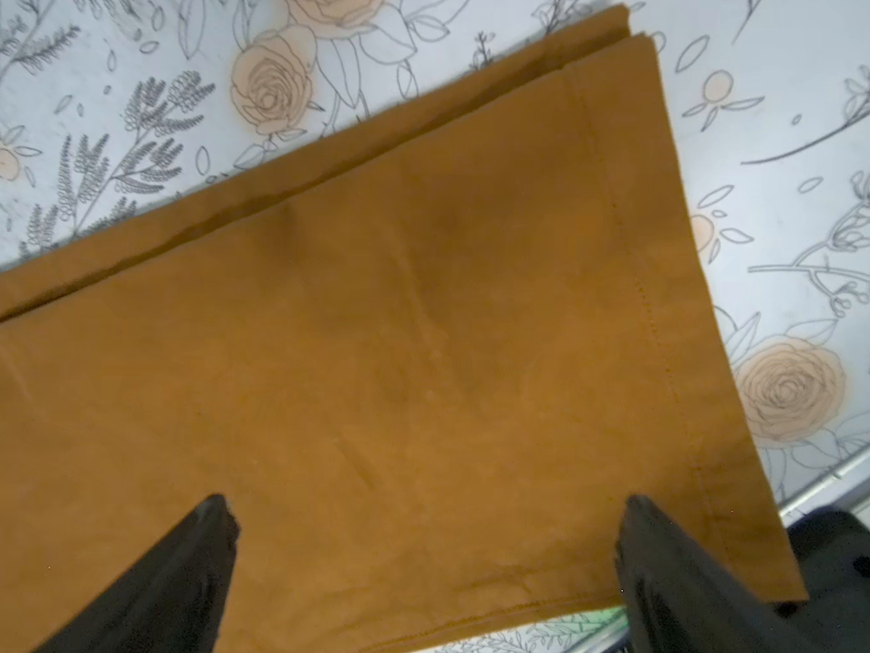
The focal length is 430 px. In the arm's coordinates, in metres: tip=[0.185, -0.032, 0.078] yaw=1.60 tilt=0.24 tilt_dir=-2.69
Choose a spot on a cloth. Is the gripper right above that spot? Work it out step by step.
Cloth: at (399, 340)
Where the gripper would land: (444, 375)
Offset right in the image ~ -0.017 m
Offset up in the image ~ 0.011 m
Image right, in the arm's axes = (cos(yaw), sin(yaw)) = (cos(1.60), sin(1.60)) = (-0.029, 1.000)
Image up, in the arm's axes = (-sin(yaw), cos(yaw)) = (-1.000, -0.029)
Move = offset right * image right + offset up * image up = -0.017 * (-0.029, 1.000) + 0.011 * (-1.000, -0.029) = (-0.011, -0.017) m
New position = tip + move = (0.185, -0.032) + (-0.011, -0.017) = (0.174, -0.049) m
Distance to move = sqrt((-0.011)**2 + (-0.017)**2) = 0.02025 m
Lined up (within 0.02 m)? 0.02025 >= 0.02, so no
